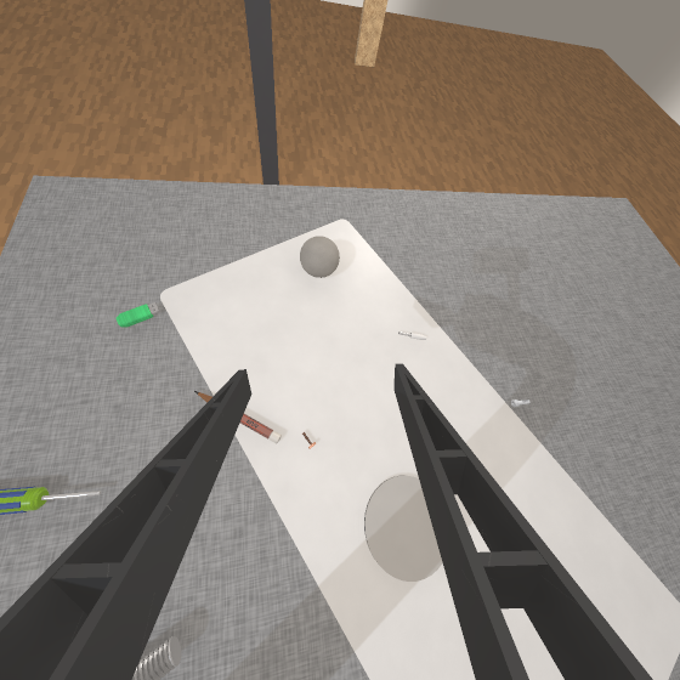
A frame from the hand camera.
From where the picture was taken, the plug at pixel (413, 335) is about 389 mm away.
The along-axis distance from the fingertips to the ball works out to 280 mm.
The TCP reaches the coaster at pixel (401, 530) after a tool-frame translation of 73 mm right, 244 mm down and 74 mm forward.
The approach depth from the fingertips to the screwdriver is about 61 mm.
